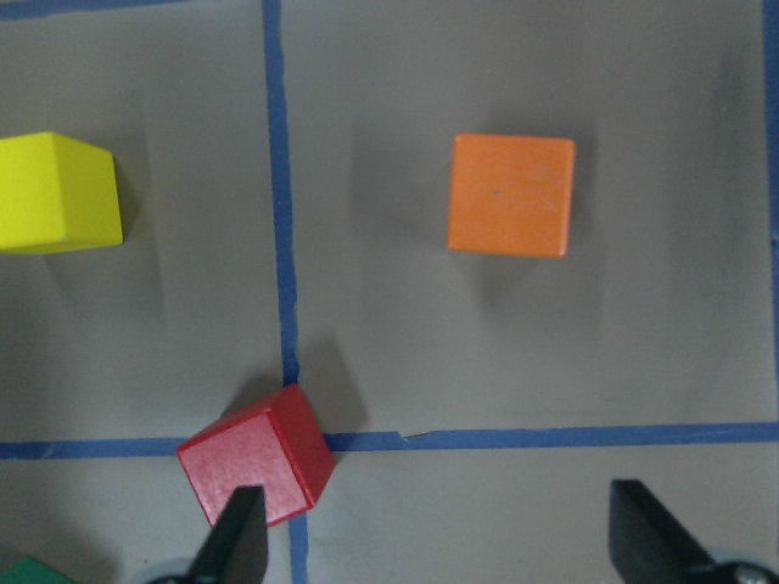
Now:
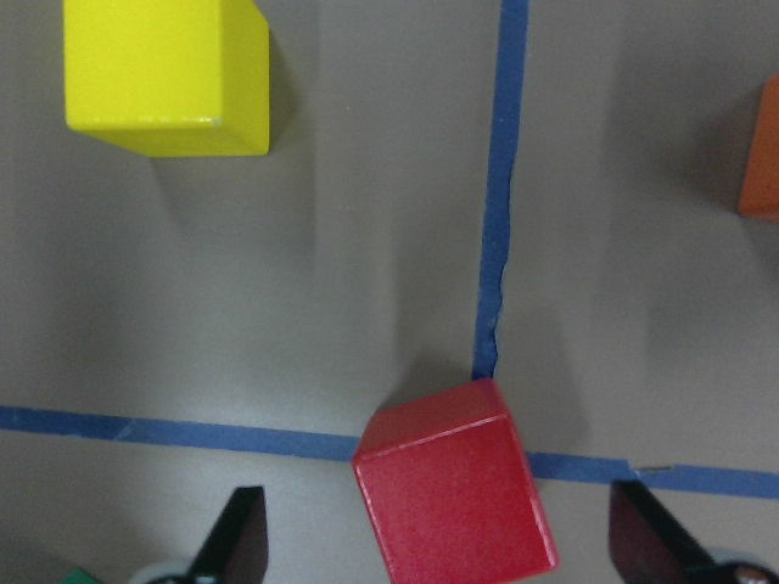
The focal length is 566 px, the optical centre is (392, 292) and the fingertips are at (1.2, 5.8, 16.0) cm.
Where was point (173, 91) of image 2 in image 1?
[33, 222]
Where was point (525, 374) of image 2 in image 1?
[319, 378]
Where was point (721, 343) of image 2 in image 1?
[449, 342]
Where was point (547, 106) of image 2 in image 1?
[308, 189]
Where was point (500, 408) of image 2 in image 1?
[283, 402]
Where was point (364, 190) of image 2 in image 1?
[192, 260]
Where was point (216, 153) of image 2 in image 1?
[85, 248]
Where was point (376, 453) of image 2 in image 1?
[194, 443]
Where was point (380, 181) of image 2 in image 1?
[202, 253]
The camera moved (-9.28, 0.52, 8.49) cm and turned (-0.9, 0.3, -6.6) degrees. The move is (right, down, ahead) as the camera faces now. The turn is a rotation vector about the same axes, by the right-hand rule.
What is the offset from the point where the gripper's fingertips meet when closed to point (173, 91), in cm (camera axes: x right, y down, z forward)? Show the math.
In image 1: (33, 222)
Lens distortion: small
With the camera's turn undone = (33, 222) rotated by (0.9, -0.3, 6.6) degrees = (39, 171)
Shift in x = 39 − 173 = -134 px
Pixels from centre = 39 − 392 = -353 px
Depth = (focal length × move right − pixels from centre × move ahead) ÷ shift = (566 × (-9.28) − (-353) × 8.49) ÷ (-134) = (-5252.48 − (-2996.97)) ÷ (-134) = -2255.51 ÷ (-134) = 16.8 cm
Right of the camera = (x − centre x) × depth ÷ focal length = (173 − 392) × 16.8 ÷ 566 = -6.5 cm
Down from the camera = (y − centre y) × depth ÷ focal length = (91 − 292) × 16.8 ÷ 566 = -6.0 cm
Offset = (right, down, depth) − fingertips = (-6.5, -6.0, 16.8) − (1.2, 5.8, 16.0) = (-7.7, -11.8, 0.8) cm
Between the fingers? no
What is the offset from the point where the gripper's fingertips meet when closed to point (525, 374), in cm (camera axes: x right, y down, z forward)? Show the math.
In image 1: (319, 378)
Lens distortion: small
With the camera's turn undone = (319, 378) rotated by (0.9, -0.3, 6.6) degrees = (307, 360)
Shift in x = 307 − 525 = -218 px
Pixels from centre = 307 − 392 = -85 px
Depth = (focal length × move right − pixels from centre × move ahead) ÷ shift = (566 × (-9.28) − (-85) × 8.49) ÷ (-218) = (-5252.48 − (-721.65)) ÷ (-218) = -4530.83 ÷ (-218) = 20.8 cm
Right of the camera = (x − centre x) × depth ÷ focal length = (525 − 392) × 20.8 ÷ 566 = 4.9 cm
Down from the camera = (y − centre y) × depth ÷ focal length = (374 − 292) × 20.8 ÷ 566 = 3.0 cm
Offset = (right, down, depth) − fingertips = (4.9, 3.0, 20.8) − (1.2, 5.8, 16.0) = (3.7, -2.8, 4.8) cm
Between the fingers? no
